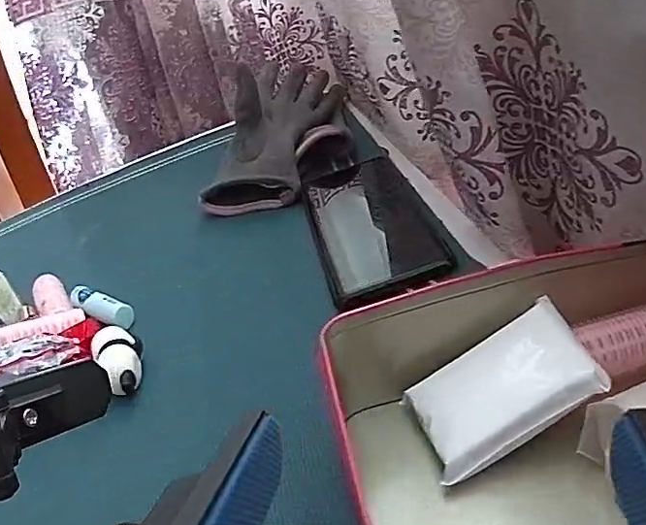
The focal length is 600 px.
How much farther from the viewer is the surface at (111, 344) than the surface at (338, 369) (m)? 0.105
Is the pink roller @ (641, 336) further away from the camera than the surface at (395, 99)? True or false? False
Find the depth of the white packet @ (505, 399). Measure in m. 0.221
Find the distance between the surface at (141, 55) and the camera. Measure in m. 0.705
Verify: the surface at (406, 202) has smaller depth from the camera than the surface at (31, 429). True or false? False
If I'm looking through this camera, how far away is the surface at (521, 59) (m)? 0.304
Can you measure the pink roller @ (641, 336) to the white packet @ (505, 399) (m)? 0.075
